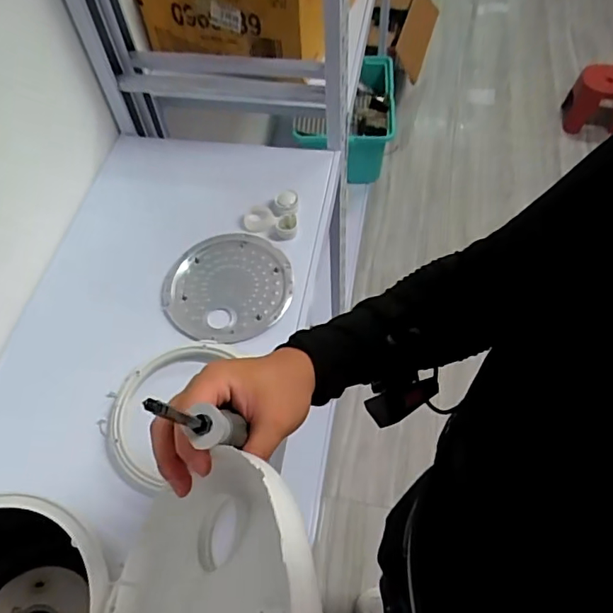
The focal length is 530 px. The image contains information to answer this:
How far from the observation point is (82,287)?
0.960m

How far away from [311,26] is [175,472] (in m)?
0.942

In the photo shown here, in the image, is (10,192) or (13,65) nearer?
(13,65)

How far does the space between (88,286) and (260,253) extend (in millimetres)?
363

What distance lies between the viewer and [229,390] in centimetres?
38.1

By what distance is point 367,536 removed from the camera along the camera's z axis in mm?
1520

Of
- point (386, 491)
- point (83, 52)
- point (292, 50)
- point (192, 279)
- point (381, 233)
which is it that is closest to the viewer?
point (192, 279)

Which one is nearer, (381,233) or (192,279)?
(192,279)

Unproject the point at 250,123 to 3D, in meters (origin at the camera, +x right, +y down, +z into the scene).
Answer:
(-0.170, -0.554, 1.609)

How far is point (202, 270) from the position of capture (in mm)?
801

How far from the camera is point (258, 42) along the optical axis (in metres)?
1.030

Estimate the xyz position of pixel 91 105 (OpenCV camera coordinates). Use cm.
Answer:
(-38.7, -36.2, 95.8)

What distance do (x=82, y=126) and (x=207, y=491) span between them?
839 mm

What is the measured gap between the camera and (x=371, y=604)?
1.340 metres

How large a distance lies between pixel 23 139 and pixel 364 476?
1174 millimetres

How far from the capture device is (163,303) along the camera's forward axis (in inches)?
30.64

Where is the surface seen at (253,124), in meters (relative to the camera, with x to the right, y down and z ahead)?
(-0.164, -0.558, 1.627)

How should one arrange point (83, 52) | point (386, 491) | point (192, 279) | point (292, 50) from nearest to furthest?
point (192, 279), point (83, 52), point (292, 50), point (386, 491)

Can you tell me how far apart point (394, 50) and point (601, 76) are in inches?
34.12

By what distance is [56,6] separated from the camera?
2.660 feet

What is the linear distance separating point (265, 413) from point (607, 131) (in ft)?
8.090

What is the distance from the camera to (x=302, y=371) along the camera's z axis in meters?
0.417

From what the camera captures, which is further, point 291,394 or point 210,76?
point 210,76
